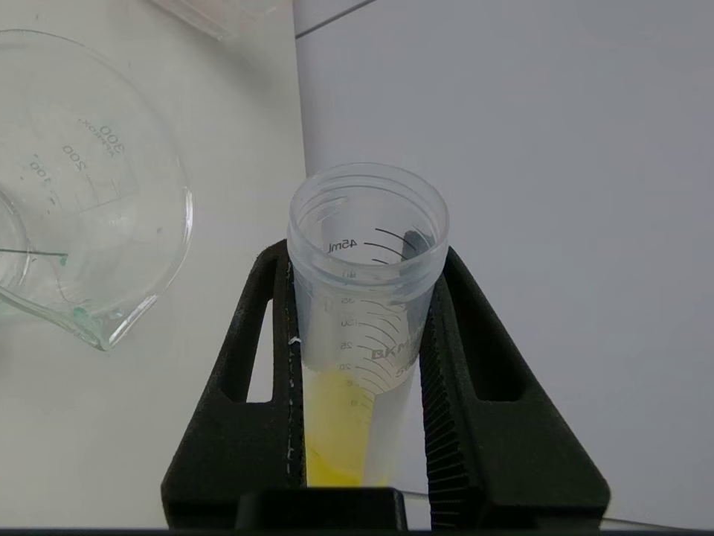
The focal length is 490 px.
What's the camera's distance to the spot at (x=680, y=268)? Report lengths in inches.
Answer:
11.6 inches
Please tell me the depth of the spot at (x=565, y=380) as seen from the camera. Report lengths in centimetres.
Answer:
32.2 centimetres
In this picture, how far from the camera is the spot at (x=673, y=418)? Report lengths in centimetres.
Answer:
29.4 centimetres
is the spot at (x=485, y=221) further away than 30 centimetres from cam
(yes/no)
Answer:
Yes
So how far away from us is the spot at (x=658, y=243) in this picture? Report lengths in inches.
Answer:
11.9 inches
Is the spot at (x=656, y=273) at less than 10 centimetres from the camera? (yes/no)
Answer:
No
